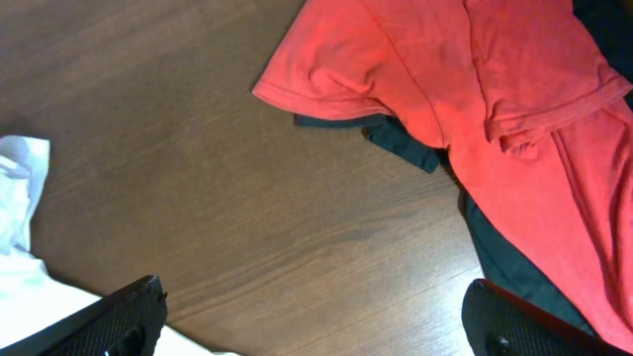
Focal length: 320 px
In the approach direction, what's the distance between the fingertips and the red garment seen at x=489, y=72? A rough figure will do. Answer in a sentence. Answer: Only counting the approach direction, the red garment is forward of the fingertip plane by 0.27 meters.
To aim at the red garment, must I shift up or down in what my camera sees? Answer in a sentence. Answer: For the jaws to point directly at the red garment, the camera frame direction is up.
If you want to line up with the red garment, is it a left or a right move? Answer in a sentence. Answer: With the gripper as reference, the red garment sits to the right.
